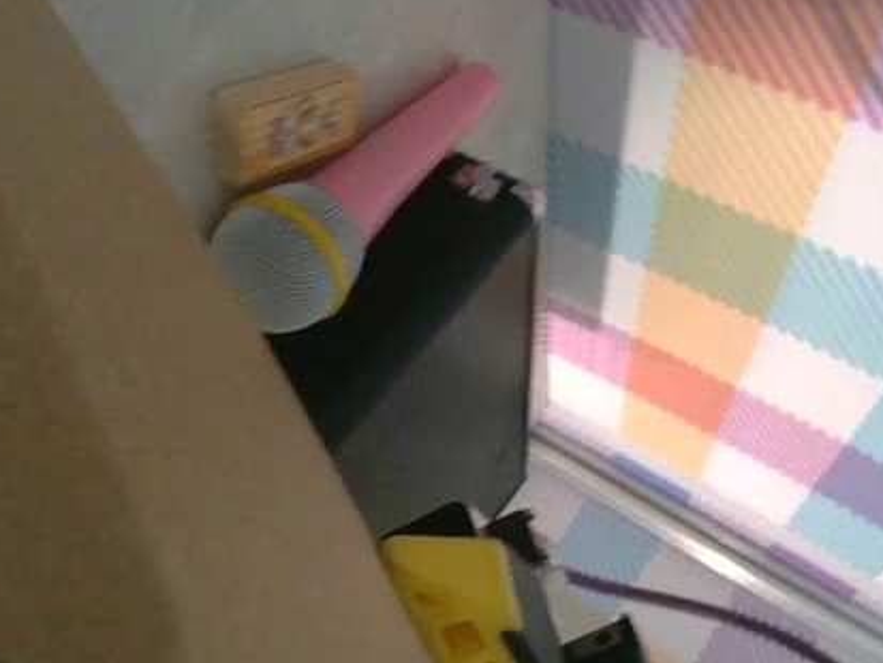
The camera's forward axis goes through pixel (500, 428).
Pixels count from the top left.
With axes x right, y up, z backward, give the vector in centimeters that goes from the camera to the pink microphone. [-5.3, 9.2, -32.4]
